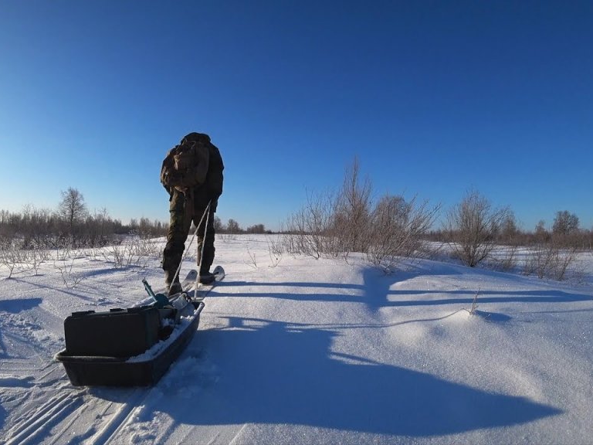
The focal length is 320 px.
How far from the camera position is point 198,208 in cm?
415

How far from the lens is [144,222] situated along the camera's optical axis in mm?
28864

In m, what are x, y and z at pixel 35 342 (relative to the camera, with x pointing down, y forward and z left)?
(0.94, 2.49, 2.04)

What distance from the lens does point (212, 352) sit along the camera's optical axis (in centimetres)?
232

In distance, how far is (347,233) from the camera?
605 cm

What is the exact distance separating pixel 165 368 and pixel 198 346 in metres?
0.43

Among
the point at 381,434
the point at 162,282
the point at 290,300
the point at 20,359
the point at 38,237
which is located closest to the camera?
the point at 381,434

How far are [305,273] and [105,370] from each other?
8.84ft

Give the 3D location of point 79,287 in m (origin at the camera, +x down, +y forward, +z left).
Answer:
(0.81, 3.92, 2.67)

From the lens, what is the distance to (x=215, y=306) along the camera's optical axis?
329cm

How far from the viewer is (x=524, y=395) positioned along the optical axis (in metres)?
1.68

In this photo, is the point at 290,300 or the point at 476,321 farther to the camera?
the point at 290,300

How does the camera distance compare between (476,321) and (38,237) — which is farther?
(38,237)

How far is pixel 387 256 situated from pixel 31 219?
23.2 metres

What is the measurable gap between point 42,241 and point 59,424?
16.3m

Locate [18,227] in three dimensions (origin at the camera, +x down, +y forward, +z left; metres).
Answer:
(0.32, 18.71, 16.40)

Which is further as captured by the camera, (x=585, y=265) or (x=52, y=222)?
(x=52, y=222)

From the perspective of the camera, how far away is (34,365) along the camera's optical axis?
2.18 meters

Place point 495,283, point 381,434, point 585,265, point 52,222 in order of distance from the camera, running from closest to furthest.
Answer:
point 381,434, point 495,283, point 585,265, point 52,222

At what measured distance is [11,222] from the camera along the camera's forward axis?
2027 cm

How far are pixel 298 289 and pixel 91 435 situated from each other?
7.64 feet

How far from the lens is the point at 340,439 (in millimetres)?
1466

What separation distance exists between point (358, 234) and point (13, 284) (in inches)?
199
